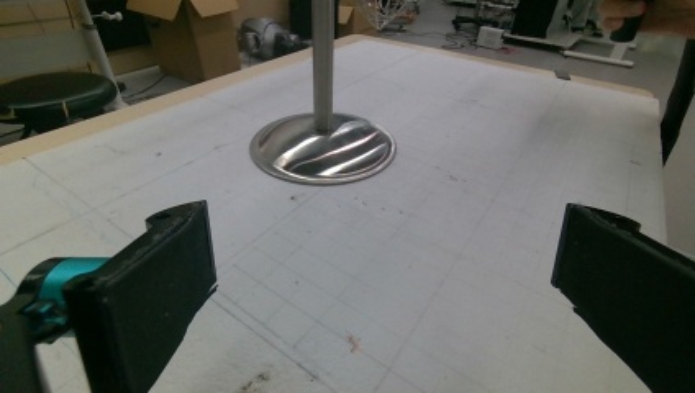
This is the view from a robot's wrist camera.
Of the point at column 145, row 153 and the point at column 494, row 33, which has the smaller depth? The point at column 145, row 153
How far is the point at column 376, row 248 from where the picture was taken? 24.9 cm
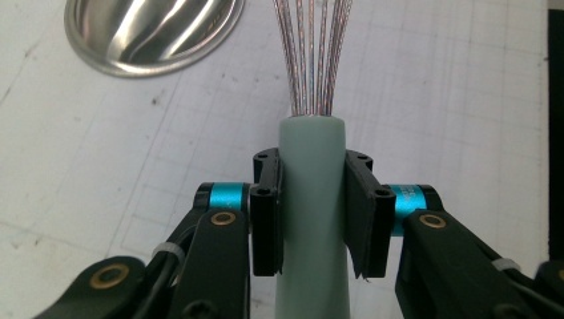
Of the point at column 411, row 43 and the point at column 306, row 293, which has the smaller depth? The point at column 306, row 293
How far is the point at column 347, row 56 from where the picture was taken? 20.6 cm
